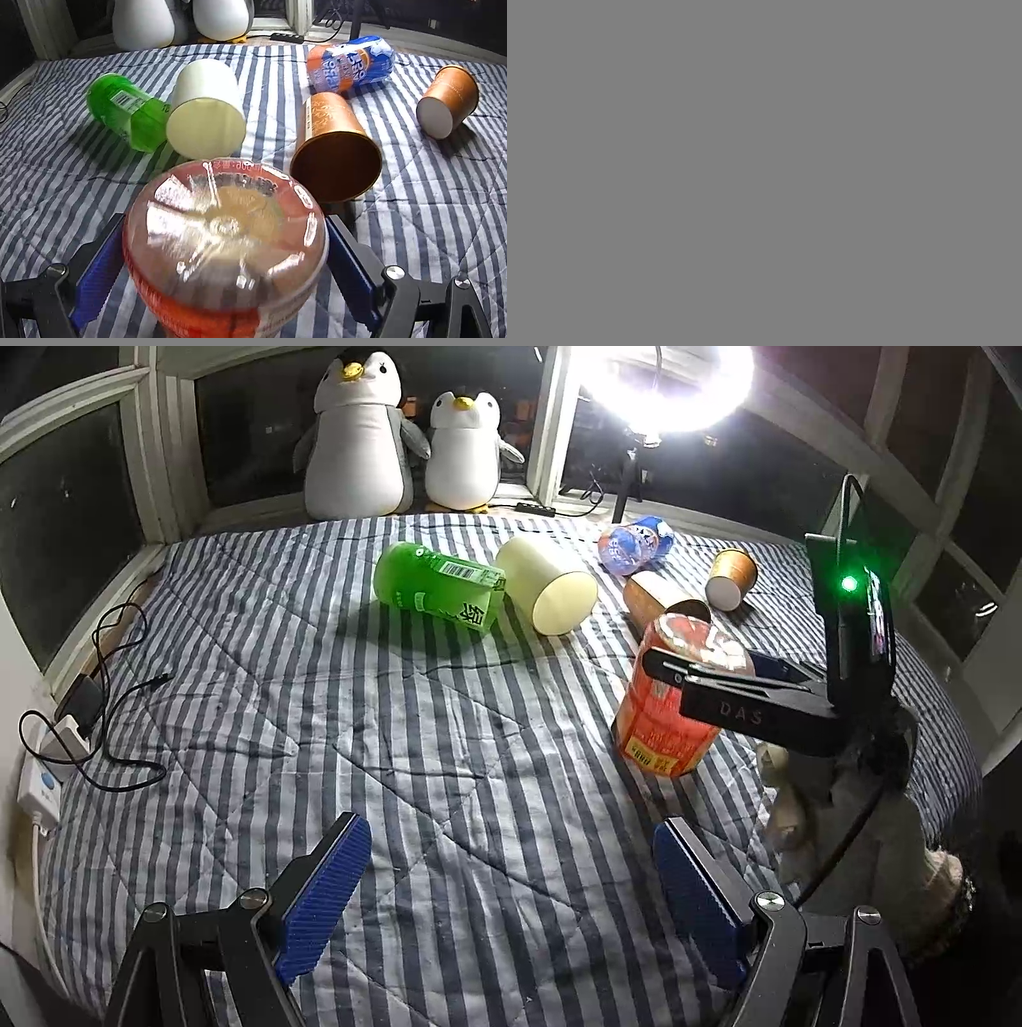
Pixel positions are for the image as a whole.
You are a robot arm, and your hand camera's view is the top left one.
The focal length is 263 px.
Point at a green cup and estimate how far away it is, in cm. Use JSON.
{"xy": [125, 114], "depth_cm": 25.6}
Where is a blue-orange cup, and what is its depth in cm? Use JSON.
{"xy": [351, 66], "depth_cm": 28.9}
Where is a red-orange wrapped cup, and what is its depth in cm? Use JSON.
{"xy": [223, 254], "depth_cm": 8.1}
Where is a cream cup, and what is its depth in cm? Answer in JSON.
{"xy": [206, 118], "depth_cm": 23.2}
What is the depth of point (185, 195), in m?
0.10
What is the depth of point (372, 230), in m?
0.18
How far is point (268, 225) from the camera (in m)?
0.09
